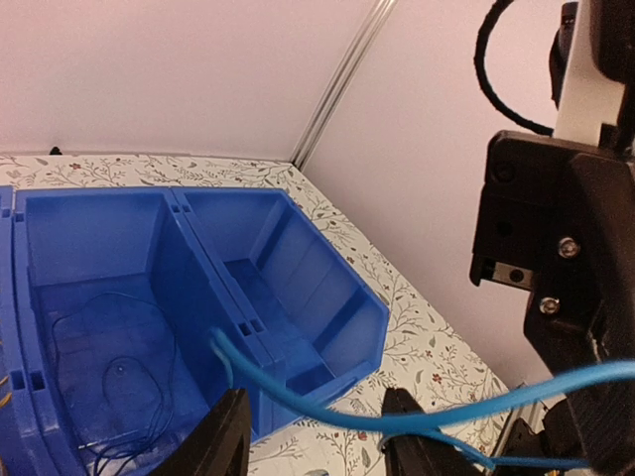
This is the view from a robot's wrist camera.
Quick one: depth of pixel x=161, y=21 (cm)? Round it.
42 centimetres
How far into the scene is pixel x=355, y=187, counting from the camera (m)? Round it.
0.76 metres
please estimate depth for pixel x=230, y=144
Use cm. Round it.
69 centimetres
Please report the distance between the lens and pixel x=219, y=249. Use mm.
408 millimetres
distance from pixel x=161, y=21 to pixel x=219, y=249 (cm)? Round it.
37 centimetres
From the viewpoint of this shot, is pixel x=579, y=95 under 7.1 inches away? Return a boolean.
true
